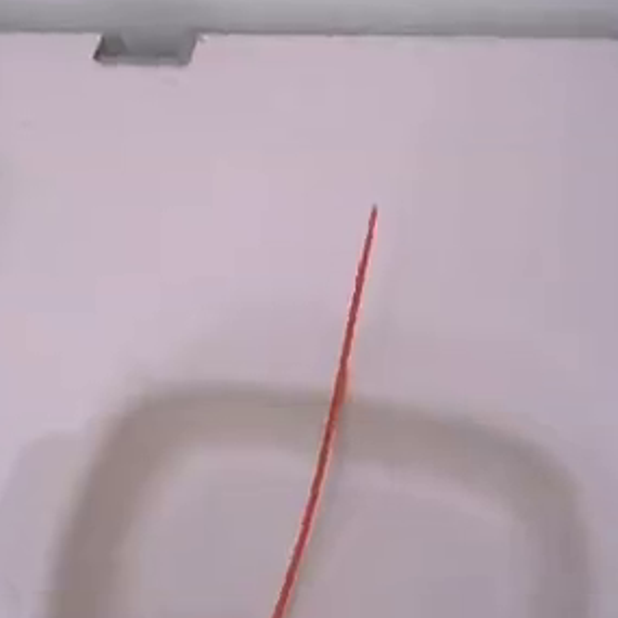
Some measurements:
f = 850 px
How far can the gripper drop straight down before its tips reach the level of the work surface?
Roughly 24.0 cm
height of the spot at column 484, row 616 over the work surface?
Roughly 0.0 cm
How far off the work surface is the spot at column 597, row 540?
Roughly 3.5 cm
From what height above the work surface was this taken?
Roughly 33.4 cm
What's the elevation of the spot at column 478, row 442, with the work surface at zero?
Roughly 2.6 cm
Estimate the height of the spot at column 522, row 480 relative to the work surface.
Roughly 2.2 cm
